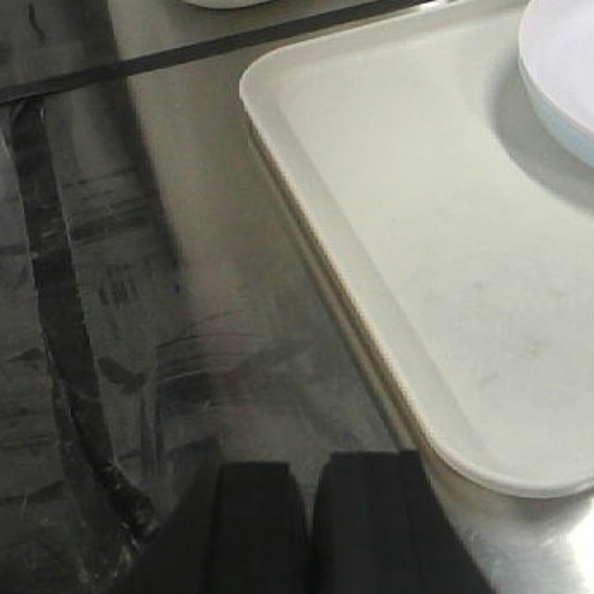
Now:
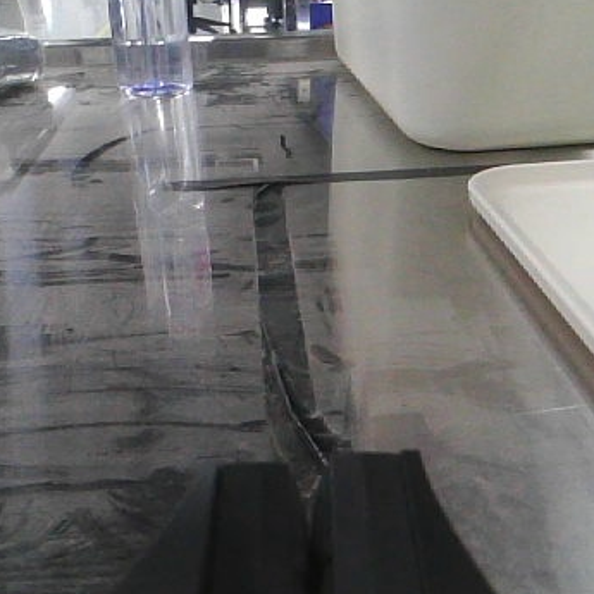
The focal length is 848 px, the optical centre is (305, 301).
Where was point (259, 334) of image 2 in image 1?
[42, 353]
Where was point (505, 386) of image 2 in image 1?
[290, 382]
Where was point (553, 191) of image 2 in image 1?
[328, 74]
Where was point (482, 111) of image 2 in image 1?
out of view
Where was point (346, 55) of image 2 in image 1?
out of view
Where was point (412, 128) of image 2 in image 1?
out of view
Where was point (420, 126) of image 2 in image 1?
out of view
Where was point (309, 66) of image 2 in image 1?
out of view
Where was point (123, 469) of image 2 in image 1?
out of view
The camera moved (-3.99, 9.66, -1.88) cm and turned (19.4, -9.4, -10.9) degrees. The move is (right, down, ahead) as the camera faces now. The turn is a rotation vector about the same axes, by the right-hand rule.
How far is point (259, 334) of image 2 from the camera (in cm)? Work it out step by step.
In image 1: (42, 353)
Lens distortion: small
With the camera's turn undone = (42, 353) rotated by (-19.4, 9.4, 10.9) degrees = (142, 609)
Disparity in y = 609 − 334 = 275 px
Pixels from centre = 609 − 301 = 308 px
Depth = (focal length × move down − pixels from centre × move ahead) / disparity = (848 × 9.66 − 308 × (-1.88)) / 275 = (8191.68 − (-579.04)) / 275 = 8770.72 / 275 = 31.9 cm
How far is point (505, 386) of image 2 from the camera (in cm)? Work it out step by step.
In image 1: (290, 382)
Lens distortion: small
With the camera's turn undone = (290, 382) rotated by (-19.4, 9.4, 10.9) degrees = (390, 704)
Disparity in y = 704 − 386 = 318 px
Pixels from centre = 704 − 301 = 403 px
Depth = (focal length × move down − pixels from centre × move ahead) / disparity = (848 × 9.66 − 403 × (-1.88)) / 318 = (8191.68 − (-757.64)) / 318 = 8949.32 / 318 = 28.1 cm
